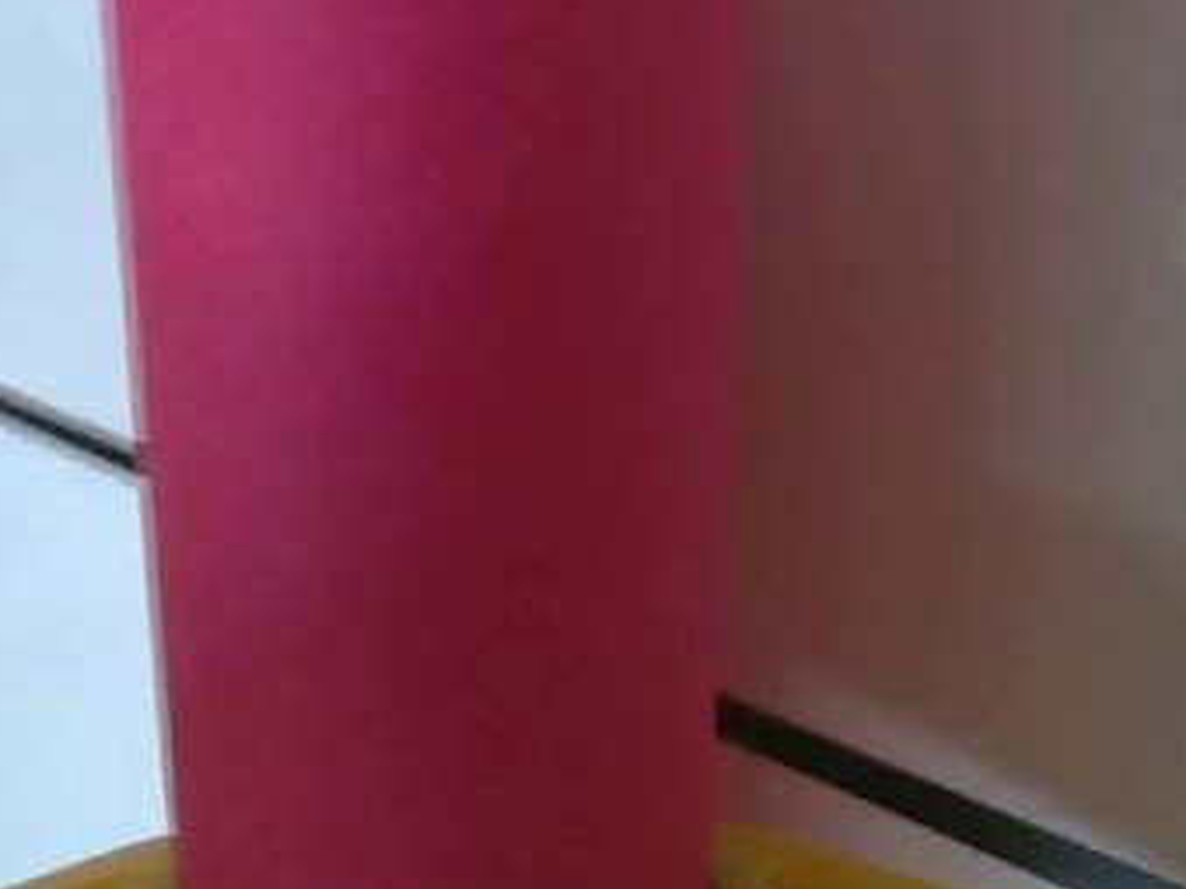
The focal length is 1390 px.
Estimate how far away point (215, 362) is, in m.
0.063
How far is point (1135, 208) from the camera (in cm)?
9.2
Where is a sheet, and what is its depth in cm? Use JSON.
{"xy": [421, 236], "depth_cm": 5.9}
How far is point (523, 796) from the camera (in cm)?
6.6
